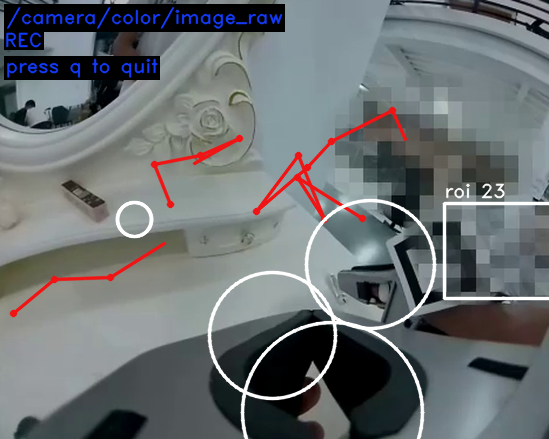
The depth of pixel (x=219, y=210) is 25.0 centimeters.
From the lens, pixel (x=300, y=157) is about 46.1 centimeters away.
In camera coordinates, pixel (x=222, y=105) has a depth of 26.2 centimeters.
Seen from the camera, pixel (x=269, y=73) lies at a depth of 26.5 centimeters.
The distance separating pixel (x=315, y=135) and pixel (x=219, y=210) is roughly 33.9 centimeters.
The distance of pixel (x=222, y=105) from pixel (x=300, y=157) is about 25.2 centimeters.
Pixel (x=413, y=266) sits 10.0 centimeters from the camera.
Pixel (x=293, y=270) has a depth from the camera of 29.9 centimeters.
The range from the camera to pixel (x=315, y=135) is 44.3 centimeters.
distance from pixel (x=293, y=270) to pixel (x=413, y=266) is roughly 21.7 centimeters
